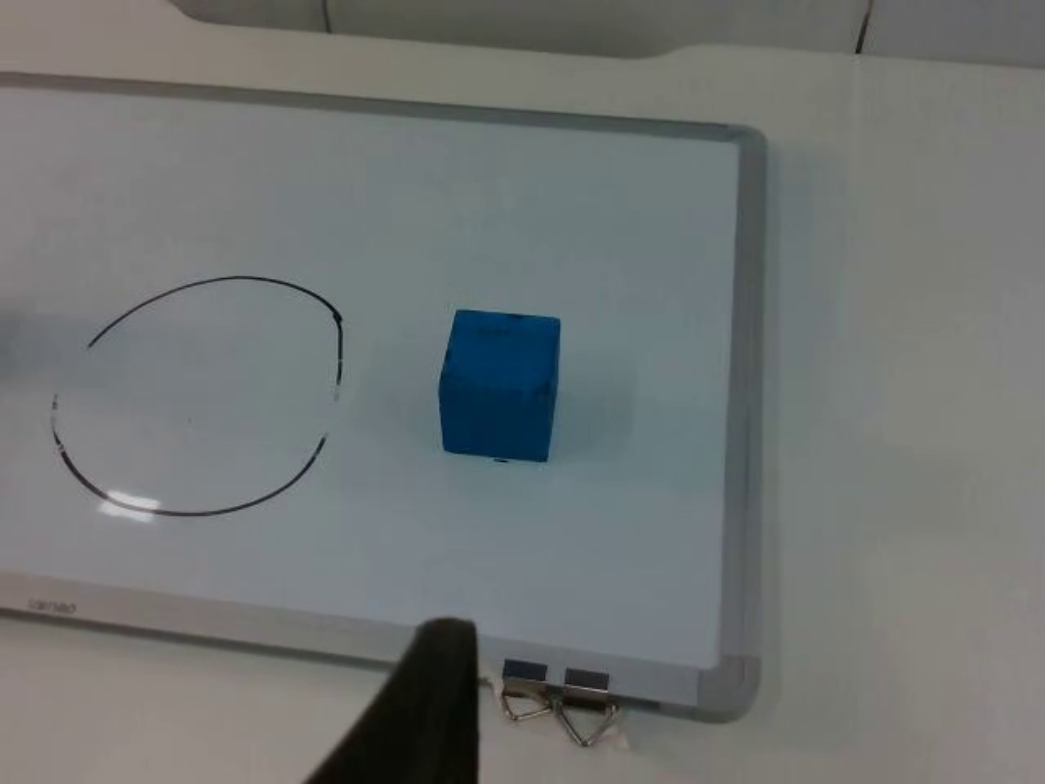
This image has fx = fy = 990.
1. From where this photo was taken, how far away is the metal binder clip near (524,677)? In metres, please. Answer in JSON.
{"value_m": 0.400}
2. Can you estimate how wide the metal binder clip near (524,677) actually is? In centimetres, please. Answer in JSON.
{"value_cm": 1.8}
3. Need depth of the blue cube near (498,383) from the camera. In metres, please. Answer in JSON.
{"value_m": 0.431}
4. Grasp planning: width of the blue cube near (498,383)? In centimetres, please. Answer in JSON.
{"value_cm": 5.1}
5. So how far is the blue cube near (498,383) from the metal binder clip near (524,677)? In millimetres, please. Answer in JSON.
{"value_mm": 124}
